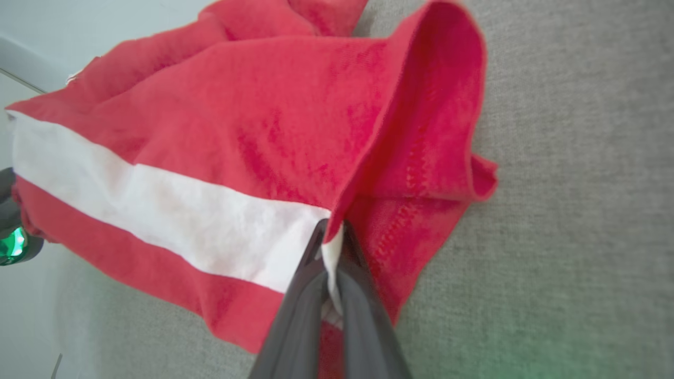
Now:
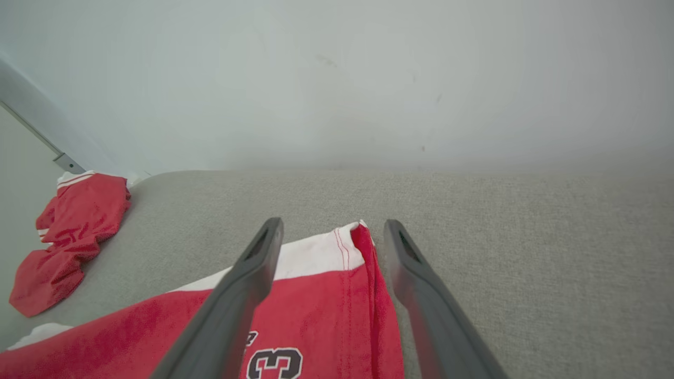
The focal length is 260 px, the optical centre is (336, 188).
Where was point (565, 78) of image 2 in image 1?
out of view
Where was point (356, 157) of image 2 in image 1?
out of view
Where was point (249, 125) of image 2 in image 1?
out of view
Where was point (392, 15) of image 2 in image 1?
out of view
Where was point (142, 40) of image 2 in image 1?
out of view
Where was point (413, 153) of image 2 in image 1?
out of view
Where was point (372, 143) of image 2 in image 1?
out of view
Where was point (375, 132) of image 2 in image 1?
out of view
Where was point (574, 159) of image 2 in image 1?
out of view
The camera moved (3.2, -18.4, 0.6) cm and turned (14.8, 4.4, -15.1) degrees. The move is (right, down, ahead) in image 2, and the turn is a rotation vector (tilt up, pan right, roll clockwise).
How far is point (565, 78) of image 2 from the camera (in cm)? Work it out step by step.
In image 1: out of view, so can't triangulate
Depth by eye ~ 30.1 cm
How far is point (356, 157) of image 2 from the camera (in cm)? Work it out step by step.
In image 1: out of view, so can't triangulate
Depth by eye ~ 52.6 cm
